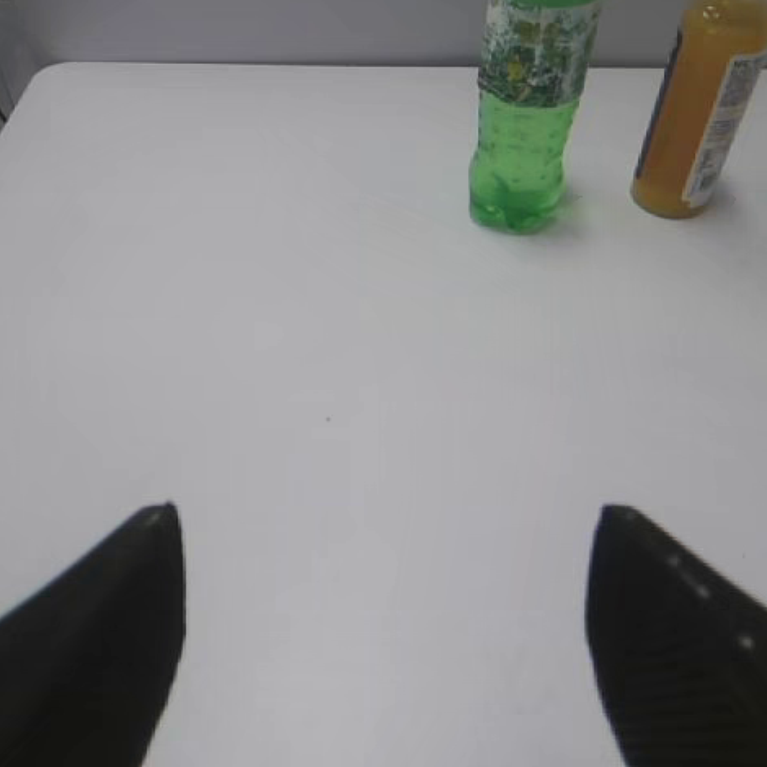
Is the soda bottle at <539, 33> right of the gripper or left of it? Right
What up/down adjustment of the end effector, in its own frame, centers it on the soda bottle at <539, 33>? Up by 0.078 metres
How far is the soda bottle at <539, 33> in front of your fingers, counting only the direction they point? Roughly 0.316 metres
